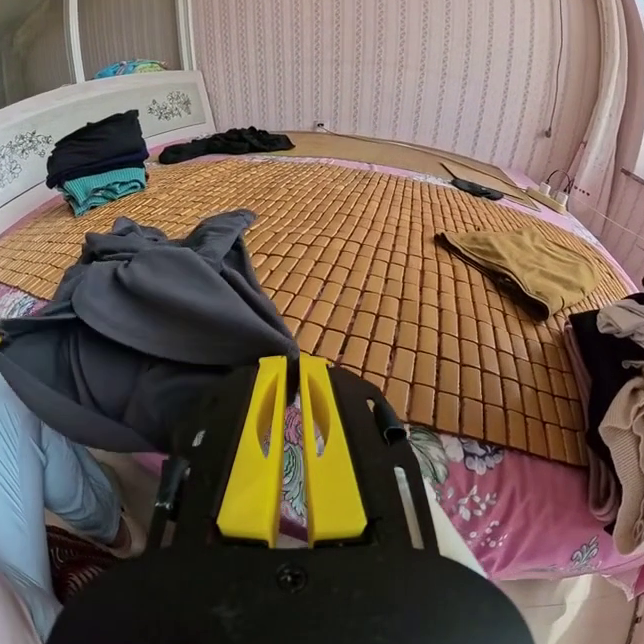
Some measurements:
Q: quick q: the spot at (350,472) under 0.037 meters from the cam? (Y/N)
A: N
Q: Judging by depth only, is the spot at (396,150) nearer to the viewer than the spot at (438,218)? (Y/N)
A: N
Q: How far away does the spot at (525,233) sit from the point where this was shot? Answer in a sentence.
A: From the viewpoint of this photo, the spot at (525,233) is 0.468 meters away.
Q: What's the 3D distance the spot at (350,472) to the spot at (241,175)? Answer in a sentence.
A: The spot at (350,472) and the spot at (241,175) are 0.804 meters apart.
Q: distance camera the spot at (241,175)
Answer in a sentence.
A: The camera is separated from the spot at (241,175) by 0.700 meters.
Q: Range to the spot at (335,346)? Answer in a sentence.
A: The photo places the spot at (335,346) at a depth of 0.254 meters.
